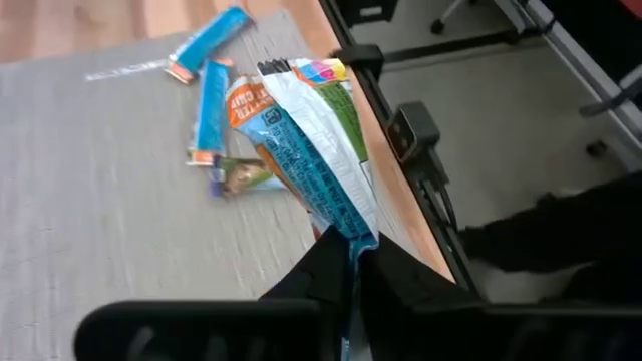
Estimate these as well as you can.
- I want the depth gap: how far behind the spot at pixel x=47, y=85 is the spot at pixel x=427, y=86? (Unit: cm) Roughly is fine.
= 117
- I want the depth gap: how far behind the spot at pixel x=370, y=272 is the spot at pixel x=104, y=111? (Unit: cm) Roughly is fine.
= 28
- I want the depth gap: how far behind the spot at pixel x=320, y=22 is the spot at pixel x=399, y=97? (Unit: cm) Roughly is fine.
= 104
